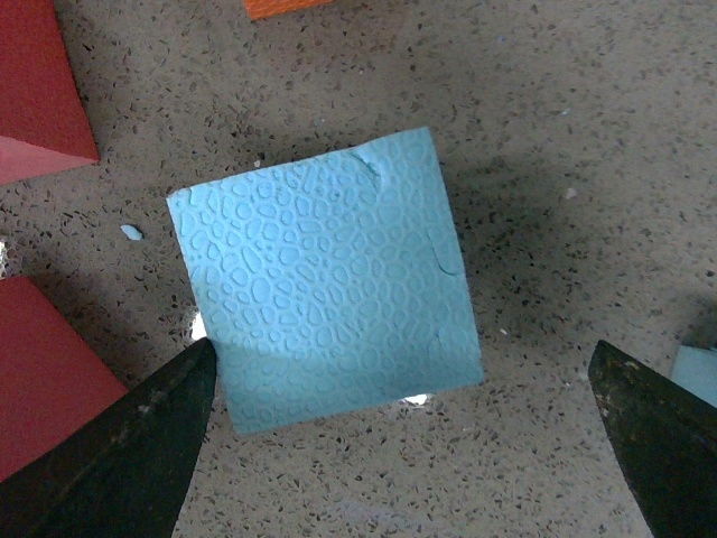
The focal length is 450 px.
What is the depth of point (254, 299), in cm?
9.4
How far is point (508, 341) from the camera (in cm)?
16.3
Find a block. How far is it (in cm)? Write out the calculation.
Location: (325, 262)
Endpoints: (204, 318), (459, 252)
Apparent size = sqrt((459 - 204)**2 + (318 - 252)**2) = 263 px
Real size ~ 5.6 cm
Distance = focal length * real size / apparent size = 450 * 5.6 / 263 = 9.6 cm
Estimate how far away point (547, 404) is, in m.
0.166
